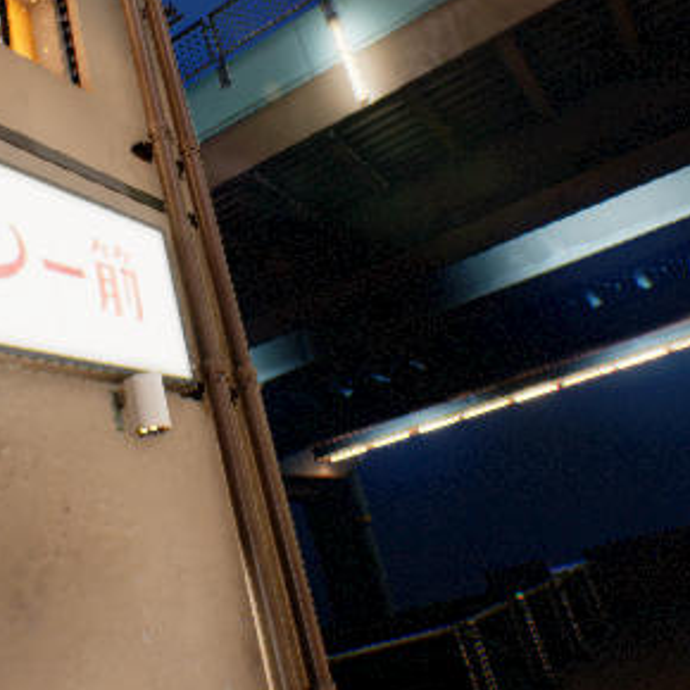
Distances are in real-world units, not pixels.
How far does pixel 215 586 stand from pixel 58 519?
1694mm

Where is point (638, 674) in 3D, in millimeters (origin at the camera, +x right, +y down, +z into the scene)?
(3654, 4120, 11936)

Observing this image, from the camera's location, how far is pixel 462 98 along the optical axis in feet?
47.8

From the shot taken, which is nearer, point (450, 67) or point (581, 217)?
point (450, 67)

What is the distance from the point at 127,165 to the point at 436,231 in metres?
10.1

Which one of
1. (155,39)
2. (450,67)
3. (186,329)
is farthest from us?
(450,67)

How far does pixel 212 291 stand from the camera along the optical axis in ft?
24.3

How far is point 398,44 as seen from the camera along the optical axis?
13334 millimetres

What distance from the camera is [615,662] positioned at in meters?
13.3

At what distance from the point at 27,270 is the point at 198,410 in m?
2.30

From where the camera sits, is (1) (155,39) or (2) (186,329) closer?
(2) (186,329)

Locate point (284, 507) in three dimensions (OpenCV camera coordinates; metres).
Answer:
(-0.57, 1.32, 6.86)

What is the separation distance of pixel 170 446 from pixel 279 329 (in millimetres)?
13226

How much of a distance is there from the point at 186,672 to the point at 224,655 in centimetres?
49

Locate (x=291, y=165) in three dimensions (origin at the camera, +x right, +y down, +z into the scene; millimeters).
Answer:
(-1121, -3734, 15355)

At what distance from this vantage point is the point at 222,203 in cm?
1600

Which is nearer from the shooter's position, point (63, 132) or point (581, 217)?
point (63, 132)

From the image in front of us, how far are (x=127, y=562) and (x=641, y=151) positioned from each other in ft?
43.1

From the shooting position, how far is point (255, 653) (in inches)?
253

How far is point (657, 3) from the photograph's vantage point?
536 inches

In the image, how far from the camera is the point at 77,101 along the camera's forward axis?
6.68 metres

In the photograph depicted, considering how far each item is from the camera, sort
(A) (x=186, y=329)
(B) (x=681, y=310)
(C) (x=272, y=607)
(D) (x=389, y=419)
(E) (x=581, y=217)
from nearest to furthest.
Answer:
1. (C) (x=272, y=607)
2. (A) (x=186, y=329)
3. (E) (x=581, y=217)
4. (B) (x=681, y=310)
5. (D) (x=389, y=419)

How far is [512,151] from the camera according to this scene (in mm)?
15904
